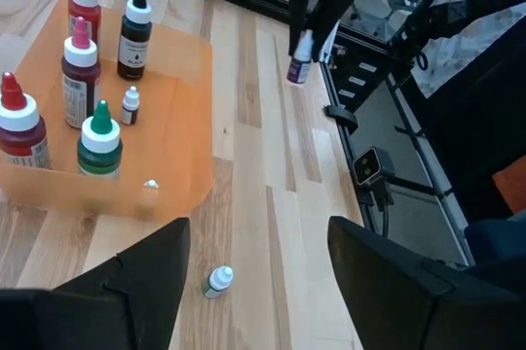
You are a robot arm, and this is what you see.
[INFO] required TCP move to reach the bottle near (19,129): 16.4 centimetres to the left, 1.2 centimetres up, 12.6 centimetres forward
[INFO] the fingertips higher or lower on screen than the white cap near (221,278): higher
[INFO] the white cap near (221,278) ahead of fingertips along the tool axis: 12.6 centimetres
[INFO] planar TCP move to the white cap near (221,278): 2.0 centimetres to the left, 11.6 centimetres down
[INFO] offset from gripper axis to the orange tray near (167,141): 9.1 centimetres to the left, 3.3 centimetres down
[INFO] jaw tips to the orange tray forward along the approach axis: 27.9 centimetres
